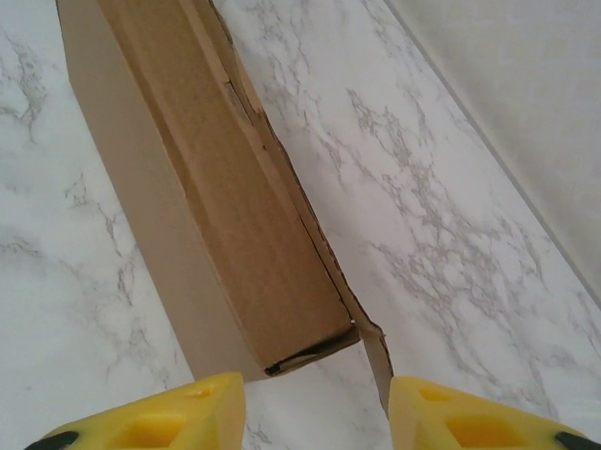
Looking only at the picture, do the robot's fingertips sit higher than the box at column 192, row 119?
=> no
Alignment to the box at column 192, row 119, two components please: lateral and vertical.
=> left: 55 millimetres and up: 49 millimetres
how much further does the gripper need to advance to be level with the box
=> 105 millimetres
